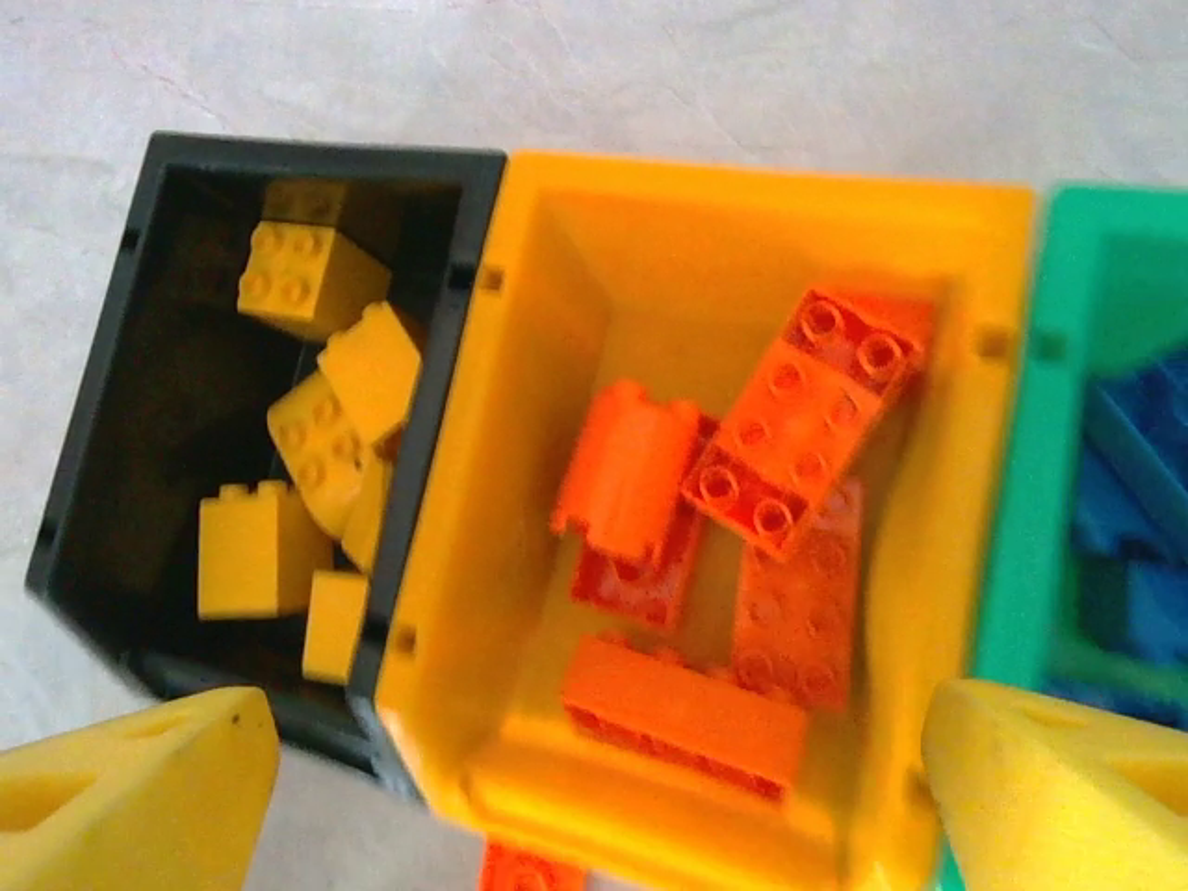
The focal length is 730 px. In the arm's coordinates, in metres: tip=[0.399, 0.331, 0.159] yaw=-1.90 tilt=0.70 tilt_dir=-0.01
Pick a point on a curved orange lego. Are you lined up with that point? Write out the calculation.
Curved orange lego: pixel (620, 490)
Going straight down, the gripper lands at: (711, 648)
Offset right in the image ~ -0.016 m
Offset up in the image ~ 0.042 m
Image right, in the arm's axes = (cos(yaw), sin(yaw)) = (cos(-1.90), sin(-1.90)) = (-0.323, -0.946)
Image up, in the arm's axes = (-sin(yaw), cos(yaw)) = (0.946, -0.323)
Move = offset right * image right + offset up * image up = -0.016 * (-0.323, -0.946) + 0.042 * (0.946, -0.323) = (0.045, 0.002) m
New position = tip + move = (0.399, 0.331) + (0.045, 0.002) = (0.444, 0.333) m
Length of the move = sqrt(0.045**2 + 0.002**2) = 0.045 m
Lined up (within 0.02 m)? 0.045 >= 0.02, so no
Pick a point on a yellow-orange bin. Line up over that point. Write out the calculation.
Yellow-orange bin: pixel (654, 273)
Going straight down, the gripper lands at: (711, 648)
Offset right in the image ~ -0.008 m
Offset up in the image ~ 0.107 m
Image right, in the arm's axes = (cos(yaw), sin(yaw)) = (cos(-1.90), sin(-1.90)) = (-0.323, -0.946)
Image up, in the arm's axes = (-sin(yaw), cos(yaw)) = (0.946, -0.323)
Move = offset right * image right + offset up * image up = -0.008 * (-0.323, -0.946) + 0.107 * (0.946, -0.323) = (0.104, -0.027) m
New position = tip + move = (0.399, 0.331) + (0.104, -0.027) = (0.503, 0.304) m
Length of the move = sqrt(0.104**2 + (-0.027)**2) = 0.107 m
Lined up already (within 0.02 m)? 0.107 >= 0.02, so no
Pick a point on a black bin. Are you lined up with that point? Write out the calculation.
Black bin: pixel (182, 375)
Going straight down, the gripper lands at: (711, 648)
Offset right in the image ~ -0.162 m
Offset up in the image ~ 0.086 m
Image right, in the arm's axes = (cos(yaw), sin(yaw)) = (cos(-1.90), sin(-1.90)) = (-0.323, -0.946)
Image up, in the arm's axes = (-sin(yaw), cos(yaw)) = (0.946, -0.323)
Move = offset right * image right + offset up * image up = -0.162 * (-0.323, -0.946) + 0.086 * (0.946, -0.323) = (0.134, 0.125) m
New position = tip + move = (0.399, 0.331) + (0.134, 0.125) = (0.533, 0.456) m
Length of the move = sqrt(0.134**2 + 0.125**2) = 0.183 m
Lined up (within 0.02 m)? 0.183 >= 0.02, so no
